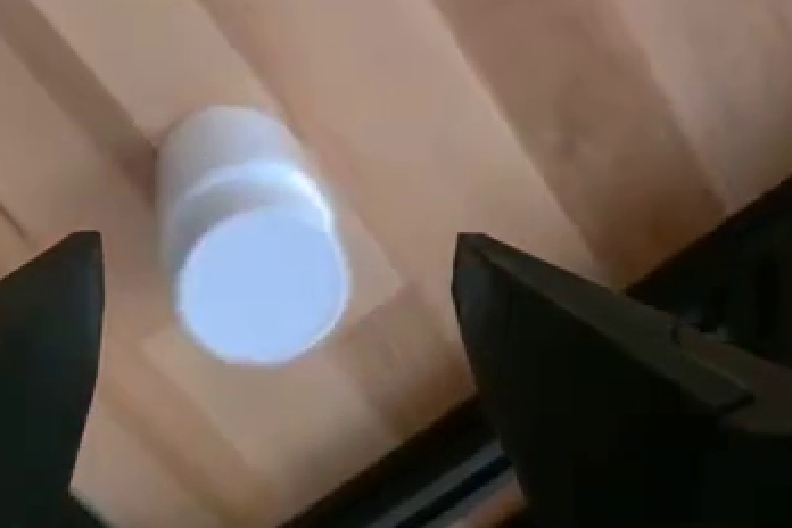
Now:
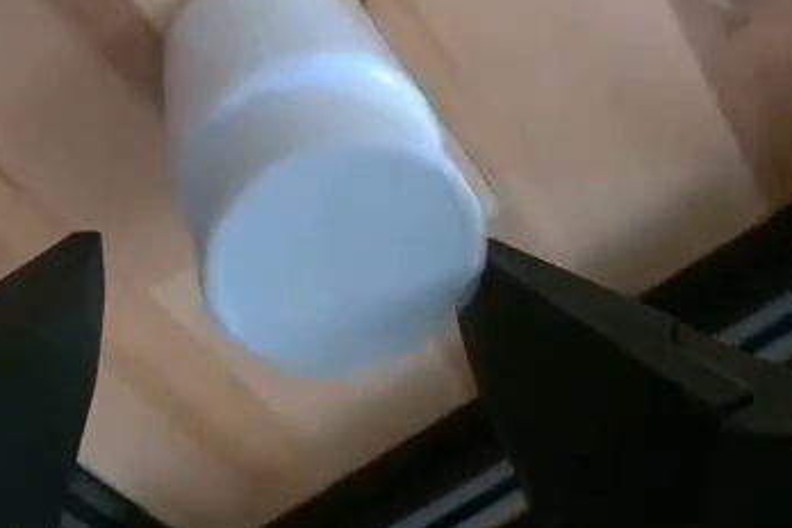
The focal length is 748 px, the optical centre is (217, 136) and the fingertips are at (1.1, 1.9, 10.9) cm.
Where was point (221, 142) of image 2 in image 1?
[193, 210]
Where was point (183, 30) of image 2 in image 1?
[171, 145]
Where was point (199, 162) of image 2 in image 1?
[178, 226]
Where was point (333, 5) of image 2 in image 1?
[274, 130]
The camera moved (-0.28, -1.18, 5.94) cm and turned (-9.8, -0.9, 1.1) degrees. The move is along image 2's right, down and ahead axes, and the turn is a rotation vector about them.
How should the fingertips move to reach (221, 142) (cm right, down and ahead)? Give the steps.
Same point in image 1: (193, 210)
Lens distortion: small
With the camera's turn undone = (193, 210) rotated by (9.8, 0.9, -1.1) degrees = (205, 82)
Parallax in y = 82 - 142 = -60 px
Pixels from centre = 82 - 136 = -54 px
Depth = (focal length * move down - pixels from centre * move ahead) / parallax = (748 * (-1.18) - (-54) * 5.94) / (-60) = (-882.64 - (-320.76)) / (-60) = -561.88 / (-60) = 9.4 cm
Right of the camera = (x - centre x) * depth / focal length = (221 - 217) * 9.4 / 748 = 0.1 cm
Down from the camera = (y - centre y) * depth / focal length = (142 - 136) * 9.4 / 748 = 0.1 cm
From the fingertips = (right, down, depth) - fingertips = (0.1, 0.1, 9.4) - (1.1, 1.9, 10.9) = (-1.0, -1.8, -1.5) cm
Between the fingers? no
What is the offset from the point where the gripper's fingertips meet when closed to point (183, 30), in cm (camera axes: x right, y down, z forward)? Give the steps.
Same point in image 1: (171, 145)
Lens distortion: small
With the camera's turn undone = (171, 145) rotated by (9.8, 0.9, -1.1) degrees = (181, 17)
Parallax in y = 17 - 30 = -13 px
Pixels from centre = 17 - 136 = -119 px
Depth = (focal length * move down - pixels from centre * move ahead) / parallax = (748 * (-1.18) - (-119) * 5.94) / (-13) = (-882.64 - (-706.86)) / (-13) = -175.78 / (-13) = 13.5 cm
Right of the camera = (x - centre x) * depth / focal length = (183 - 217) * 13.5 / 748 = -0.6 cm
Down from the camera = (y - centre y) * depth / focal length = (30 - 136) * 13.5 / 748 = -1.9 cm
From the fingertips = (right, down, depth) - fingertips = (-0.6, -1.9, 13.5) - (1.1, 1.9, 10.9) = (-1.7, -3.8, 2.6) cm
Between the fingers? no
